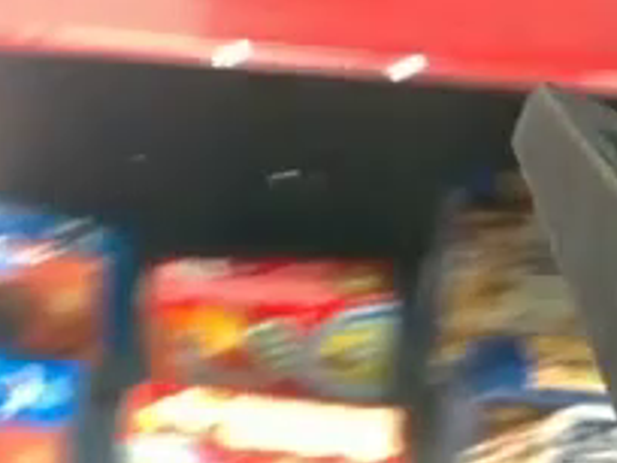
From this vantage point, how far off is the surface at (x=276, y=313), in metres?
About 0.658 metres.
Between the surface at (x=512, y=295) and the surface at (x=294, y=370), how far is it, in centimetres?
About 15.0 centimetres.
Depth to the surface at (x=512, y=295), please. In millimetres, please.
About 633 millimetres.
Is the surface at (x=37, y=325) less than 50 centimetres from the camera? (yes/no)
No.
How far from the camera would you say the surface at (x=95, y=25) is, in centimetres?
About 34.8 centimetres.
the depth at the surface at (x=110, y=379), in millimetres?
About 705 millimetres.
